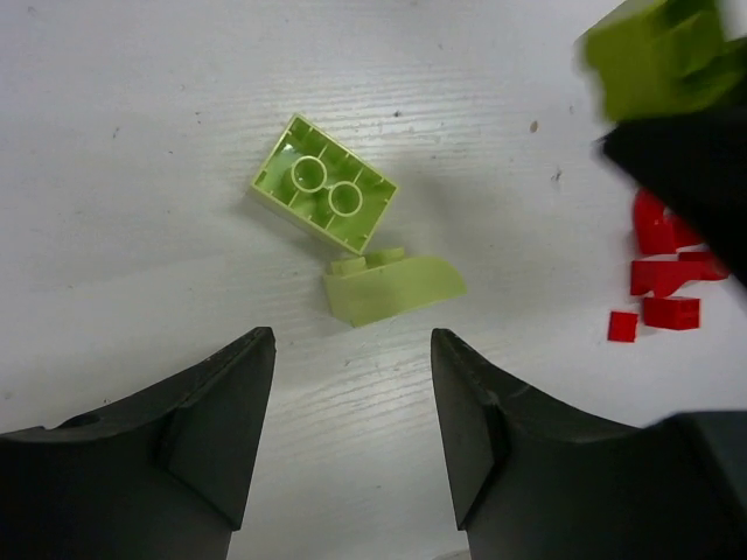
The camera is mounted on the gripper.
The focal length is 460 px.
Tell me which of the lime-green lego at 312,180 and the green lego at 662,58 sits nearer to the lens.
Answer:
I'd say the green lego.
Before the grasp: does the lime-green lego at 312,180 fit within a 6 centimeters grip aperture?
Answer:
Yes.
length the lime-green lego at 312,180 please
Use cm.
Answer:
close to 4.6 centimeters
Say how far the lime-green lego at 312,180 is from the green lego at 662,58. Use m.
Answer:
About 0.112 meters.
